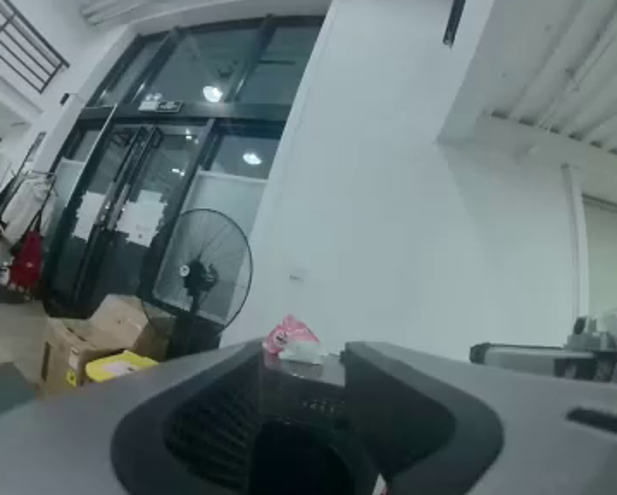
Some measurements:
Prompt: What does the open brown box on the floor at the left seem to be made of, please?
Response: Cardboard

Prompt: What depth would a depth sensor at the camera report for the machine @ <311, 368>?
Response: 0.91 m.

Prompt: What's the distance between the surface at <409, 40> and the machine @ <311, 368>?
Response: 2.91 m.

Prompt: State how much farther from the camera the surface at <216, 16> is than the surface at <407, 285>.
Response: 1.44 m.

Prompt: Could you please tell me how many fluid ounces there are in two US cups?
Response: 16 fluid ounces

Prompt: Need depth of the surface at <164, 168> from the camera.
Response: 2.53 m.

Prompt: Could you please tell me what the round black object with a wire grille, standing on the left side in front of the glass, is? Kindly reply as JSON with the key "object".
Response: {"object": "fan"}

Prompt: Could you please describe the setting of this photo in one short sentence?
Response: It is an indoor space with high white walls and a tall glass entrance.

